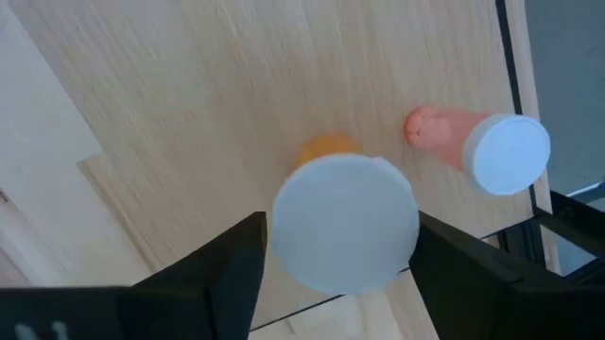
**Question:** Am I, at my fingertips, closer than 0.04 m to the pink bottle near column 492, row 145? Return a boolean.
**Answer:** False

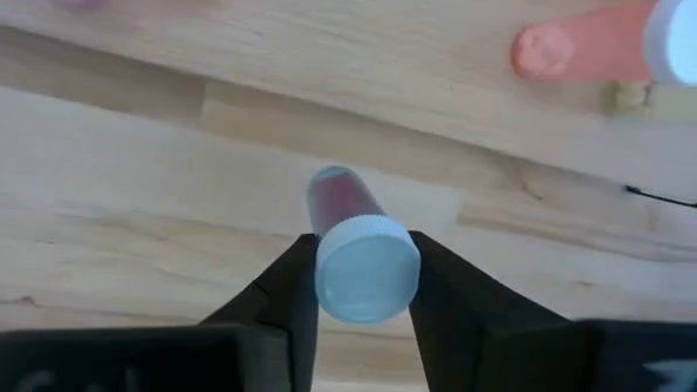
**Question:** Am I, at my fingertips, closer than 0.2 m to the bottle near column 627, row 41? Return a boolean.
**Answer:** True

